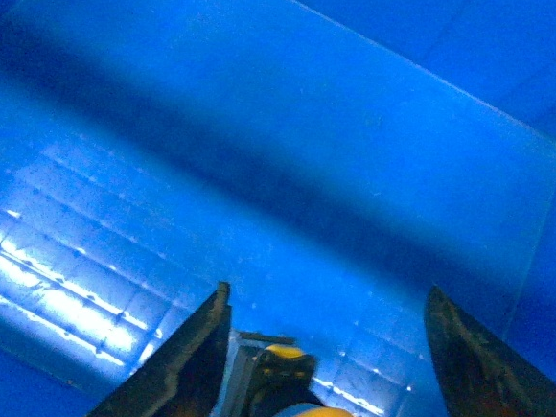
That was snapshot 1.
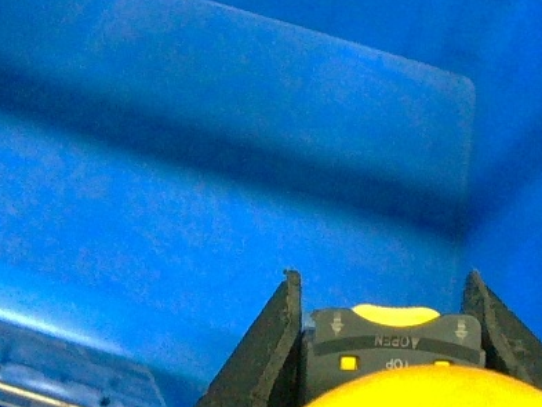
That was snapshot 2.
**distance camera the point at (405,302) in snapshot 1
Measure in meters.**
0.244

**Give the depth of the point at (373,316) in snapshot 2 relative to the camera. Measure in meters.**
0.091

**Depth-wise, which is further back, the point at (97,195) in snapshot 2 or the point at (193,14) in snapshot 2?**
point at (193,14) in snapshot 2

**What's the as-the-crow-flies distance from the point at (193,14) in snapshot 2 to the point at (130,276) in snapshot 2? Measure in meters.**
0.222

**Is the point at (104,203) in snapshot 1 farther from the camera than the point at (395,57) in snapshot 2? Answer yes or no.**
No.

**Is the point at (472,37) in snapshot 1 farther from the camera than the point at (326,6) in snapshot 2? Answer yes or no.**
No.

